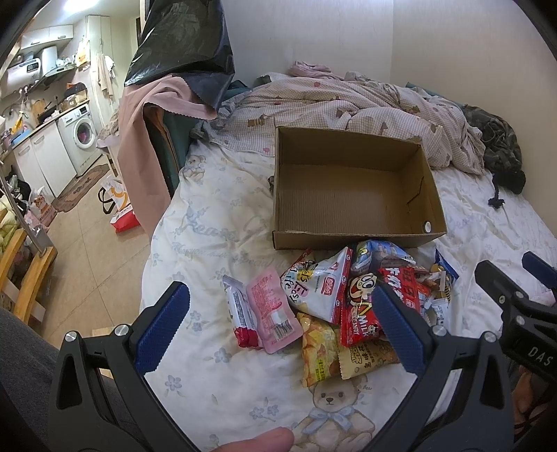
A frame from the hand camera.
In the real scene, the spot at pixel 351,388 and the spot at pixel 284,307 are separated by 13.5 cm, point to point.
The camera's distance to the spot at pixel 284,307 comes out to 24.1 cm.
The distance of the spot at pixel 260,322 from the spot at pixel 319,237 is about 13.6 cm.
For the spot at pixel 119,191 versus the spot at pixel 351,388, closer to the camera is the spot at pixel 351,388.
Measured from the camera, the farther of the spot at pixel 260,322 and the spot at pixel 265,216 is the spot at pixel 265,216.
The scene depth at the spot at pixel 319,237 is 27.4 cm.
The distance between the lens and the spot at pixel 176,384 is 18.3 cm.
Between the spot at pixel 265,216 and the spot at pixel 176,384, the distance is 32.4 cm.
